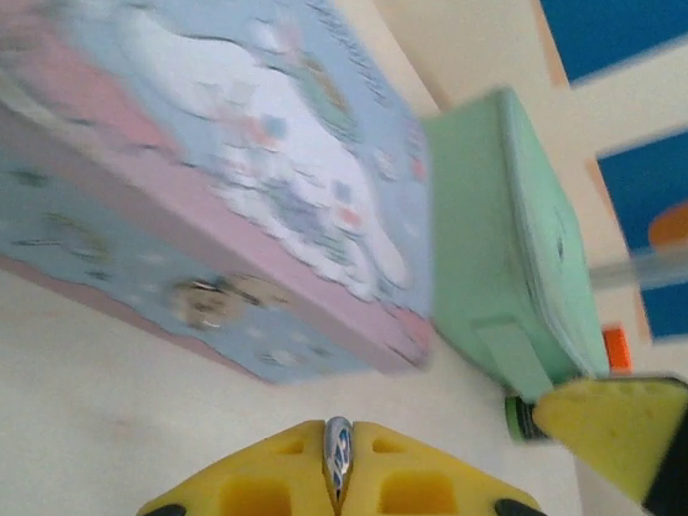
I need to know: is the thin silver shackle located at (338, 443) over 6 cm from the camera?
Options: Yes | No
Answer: Yes
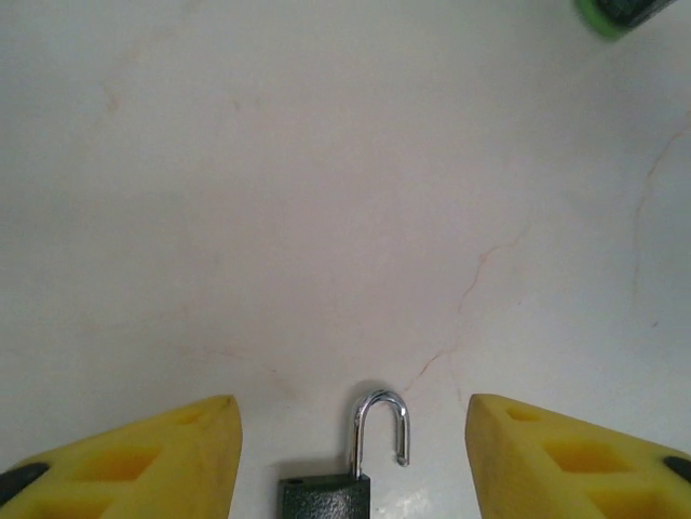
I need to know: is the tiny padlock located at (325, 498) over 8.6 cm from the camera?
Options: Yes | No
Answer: Yes
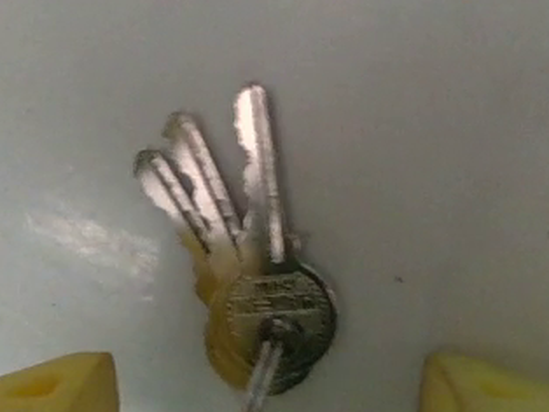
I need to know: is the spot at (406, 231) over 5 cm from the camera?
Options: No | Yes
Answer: Yes
